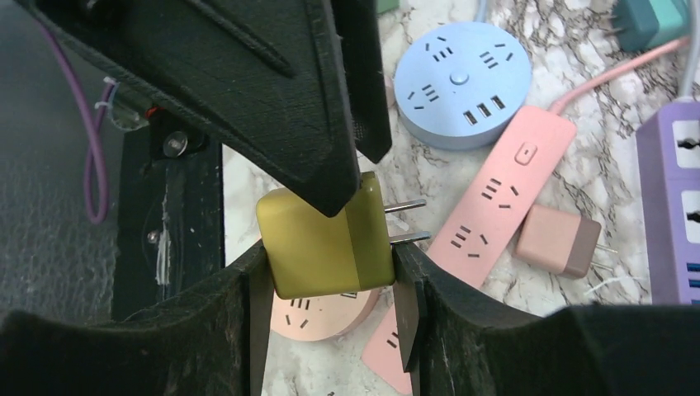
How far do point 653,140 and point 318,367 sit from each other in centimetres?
29.8

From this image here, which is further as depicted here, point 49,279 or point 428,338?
point 49,279

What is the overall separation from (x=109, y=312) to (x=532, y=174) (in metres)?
0.405

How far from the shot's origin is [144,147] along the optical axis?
1.315ft

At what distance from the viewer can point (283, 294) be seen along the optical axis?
130 mm

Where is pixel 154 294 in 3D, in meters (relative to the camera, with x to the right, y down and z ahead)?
(-0.191, 0.091, 0.343)

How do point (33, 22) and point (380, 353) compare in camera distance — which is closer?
point (380, 353)

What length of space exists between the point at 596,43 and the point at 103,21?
0.352 meters

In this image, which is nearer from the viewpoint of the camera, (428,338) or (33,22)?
(428,338)

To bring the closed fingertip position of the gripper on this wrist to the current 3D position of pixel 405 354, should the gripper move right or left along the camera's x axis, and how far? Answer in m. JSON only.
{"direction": "right", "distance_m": 0.023}

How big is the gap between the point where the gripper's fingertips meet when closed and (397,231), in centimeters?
15.7

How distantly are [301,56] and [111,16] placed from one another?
4.6 centimetres

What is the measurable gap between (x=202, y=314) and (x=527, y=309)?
0.818ft

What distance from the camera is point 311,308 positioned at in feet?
0.892

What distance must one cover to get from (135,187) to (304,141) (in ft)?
1.227

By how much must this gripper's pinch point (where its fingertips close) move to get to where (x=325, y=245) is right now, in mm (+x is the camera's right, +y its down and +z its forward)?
(-3, -3, -25)

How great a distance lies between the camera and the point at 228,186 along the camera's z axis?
35.8 cm

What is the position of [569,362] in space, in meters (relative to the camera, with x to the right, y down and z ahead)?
(0.022, 0.016, 0.036)

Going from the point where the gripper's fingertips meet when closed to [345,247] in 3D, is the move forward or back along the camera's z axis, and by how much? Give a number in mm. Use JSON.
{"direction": "back", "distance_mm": 25}

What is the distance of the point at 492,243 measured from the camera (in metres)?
0.250

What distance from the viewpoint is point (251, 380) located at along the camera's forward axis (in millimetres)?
96

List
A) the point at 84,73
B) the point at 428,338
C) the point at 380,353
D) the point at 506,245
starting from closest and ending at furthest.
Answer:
the point at 428,338
the point at 380,353
the point at 506,245
the point at 84,73

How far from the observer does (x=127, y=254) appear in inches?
14.38

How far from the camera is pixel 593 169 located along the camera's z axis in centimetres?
27.1

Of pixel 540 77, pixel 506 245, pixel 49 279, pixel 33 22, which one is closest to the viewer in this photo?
pixel 506 245

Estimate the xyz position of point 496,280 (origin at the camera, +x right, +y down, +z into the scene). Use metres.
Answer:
(0.108, 0.060, 0.269)

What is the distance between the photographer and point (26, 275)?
394 mm
